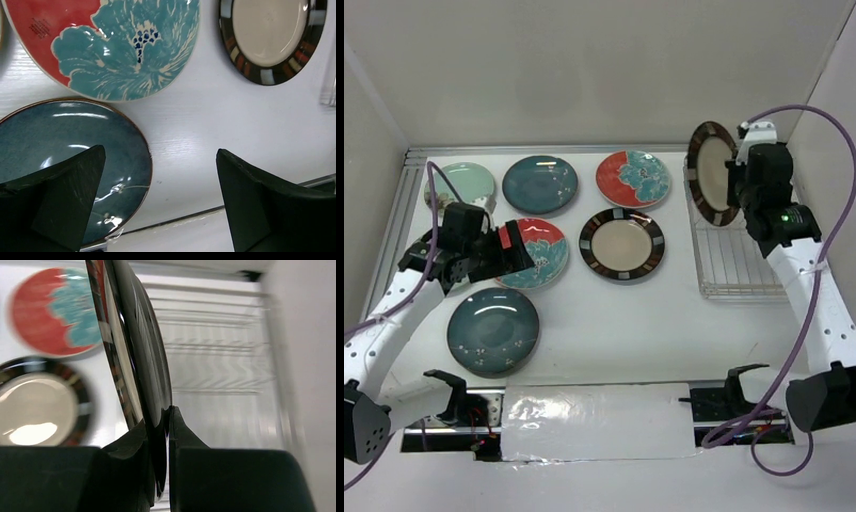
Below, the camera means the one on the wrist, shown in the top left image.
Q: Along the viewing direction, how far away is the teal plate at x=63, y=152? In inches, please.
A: 10.4 inches
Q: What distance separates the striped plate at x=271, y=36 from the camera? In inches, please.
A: 13.8 inches
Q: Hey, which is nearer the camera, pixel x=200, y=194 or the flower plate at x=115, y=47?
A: The flower plate at x=115, y=47
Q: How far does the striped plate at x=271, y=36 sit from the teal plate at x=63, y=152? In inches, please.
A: 14.8 inches
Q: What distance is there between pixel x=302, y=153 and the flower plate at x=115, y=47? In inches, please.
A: 18.5 inches
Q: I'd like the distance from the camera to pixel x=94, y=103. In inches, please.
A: 9.7 inches
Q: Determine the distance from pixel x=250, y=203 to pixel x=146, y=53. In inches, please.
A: 9.1 inches
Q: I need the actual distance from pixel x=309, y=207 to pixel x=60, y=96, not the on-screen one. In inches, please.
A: 10.6 inches
